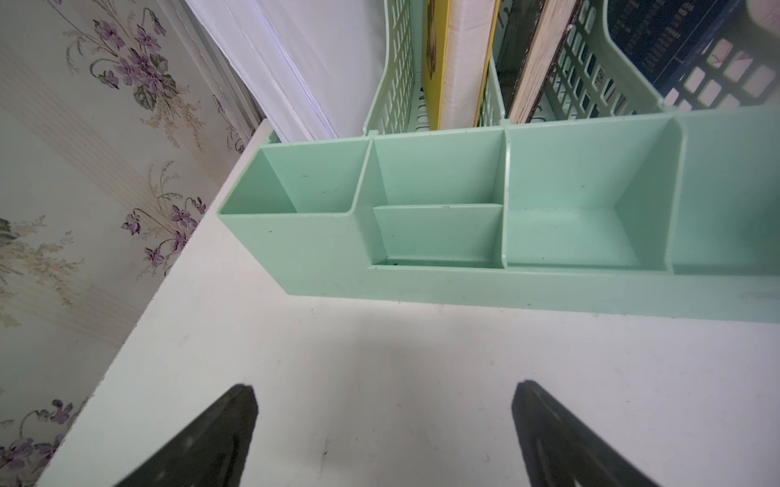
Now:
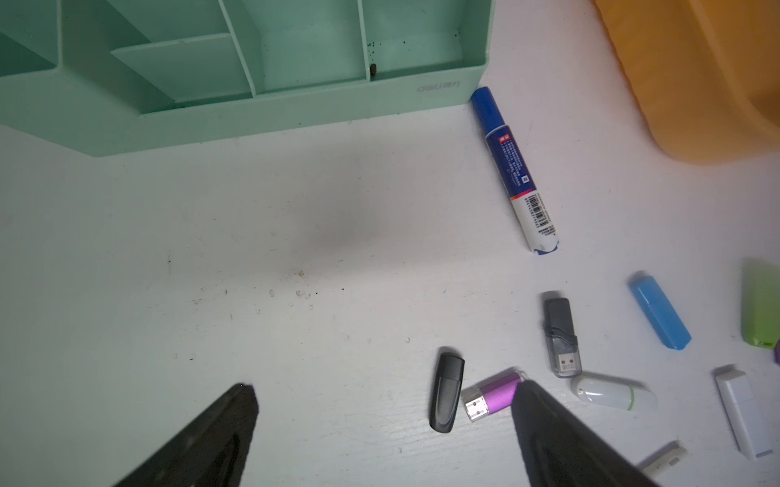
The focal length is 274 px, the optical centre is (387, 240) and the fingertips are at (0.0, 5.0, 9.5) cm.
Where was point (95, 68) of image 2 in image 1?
[363, 218]
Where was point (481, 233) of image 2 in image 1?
out of view
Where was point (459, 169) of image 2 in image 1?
out of view
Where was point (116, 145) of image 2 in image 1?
[319, 289]
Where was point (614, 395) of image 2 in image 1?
out of view
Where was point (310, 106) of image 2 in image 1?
[564, 289]
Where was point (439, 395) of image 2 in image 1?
out of view
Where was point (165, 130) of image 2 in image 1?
[380, 283]
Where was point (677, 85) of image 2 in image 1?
out of view
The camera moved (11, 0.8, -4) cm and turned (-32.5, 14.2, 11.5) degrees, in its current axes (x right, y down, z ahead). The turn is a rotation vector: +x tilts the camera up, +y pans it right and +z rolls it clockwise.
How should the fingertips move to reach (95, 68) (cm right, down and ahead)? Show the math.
In image 1: (363, 218)
Lens distortion: small
With the camera's turn undone = (363, 218) rotated by (32.5, -14.2, -11.5) degrees = (250, 41)
Parallax in x = 250 - 95 = 155 px
Pixels from centre = 250 - 387 = -137 px
Depth = (focal length · move right - pixels from centre · move ahead) / parallax = (274 · 11 - (-137) · (-4)) / 155 = (3014 - 548) / 155 = 2466 / 155 = 15.9 cm
Right of the camera ≈ -17.0 cm
Down from the camera ≈ -9.4 cm
From the fingertips = (right, down, depth) - fingertips = (-17.0, -9.4, 15.9) - (0.0, 5.0, 9.5) = (-17.0, -14.4, 6.4) cm
Between the fingers? no
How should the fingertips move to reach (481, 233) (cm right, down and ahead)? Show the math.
In image 1: out of view, so can't triangulate
Depth ≈ 21.8 cm
Right of the camera = (x - centre x) · depth / focal length = (481 - 387) · 21.8 / 274 = 7.5 cm
Down from the camera = (y - centre y) · depth / focal length = (233 - 240) · 21.8 / 274 = -0.6 cm
From the fingertips = (right, down, depth) - fingertips = (7.5, -0.6, 21.8) - (0.0, 5.0, 9.5) = (7.5, -5.6, 12.3) cm
Between the fingers? no
